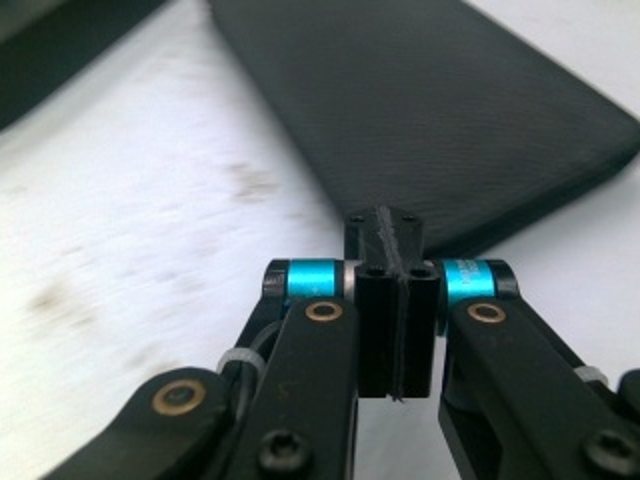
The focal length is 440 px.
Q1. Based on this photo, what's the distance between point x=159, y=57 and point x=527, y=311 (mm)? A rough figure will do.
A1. 206 mm

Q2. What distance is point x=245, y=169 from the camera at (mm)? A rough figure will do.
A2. 164 mm

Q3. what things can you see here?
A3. a black gripper with two blue-banded joints, a flat black textured object, a whitish surface with some smudges, and a dark strip in the top left corner.

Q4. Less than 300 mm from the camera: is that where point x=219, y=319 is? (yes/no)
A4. yes

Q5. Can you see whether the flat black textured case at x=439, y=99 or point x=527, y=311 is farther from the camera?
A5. the flat black textured case at x=439, y=99

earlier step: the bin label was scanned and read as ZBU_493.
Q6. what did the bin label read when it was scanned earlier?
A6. it read ZBU_493.

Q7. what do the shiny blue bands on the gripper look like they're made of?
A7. they look like coloured metal, maybe anodised aluminium.

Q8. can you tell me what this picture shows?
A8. it's a close view of a black robot gripper with its jaws closed, just in front of a flat dark object lying on a pale, smudged surface.

